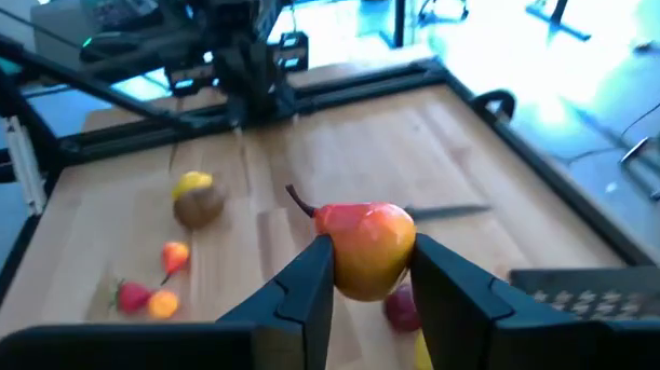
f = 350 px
- depth check: the spot at 246,131 vs the spot at 1,333, which is farther
Return JSON.
- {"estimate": "spot at 246,131"}
- I want to know how far the spot at 193,196 is from the spot at 358,13. Report lengths in centimeters. Return JSON.
- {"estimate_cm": 323.8}
- I'm wondering how far the spot at 1,333 is from the spot at 99,191. Report lengths in centimeters. Return JSON.
- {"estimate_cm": 22.6}
- The spot at 193,196 or the spot at 99,191: which one is nearer the camera? Return JSON.
- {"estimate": "spot at 193,196"}
- At what distance from the camera does the spot at 358,13 appear? Report lengths in centimeters. Return JSON.
- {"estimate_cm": 325.0}
- What's the distance from my viewpoint to the spot at 140,65? Report lengths in centimeters. Return JSON.
- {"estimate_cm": 79.4}
- Quick one: depth of the spot at 109,139? Report lengths in centimeters. Return JSON.
- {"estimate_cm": 65.4}
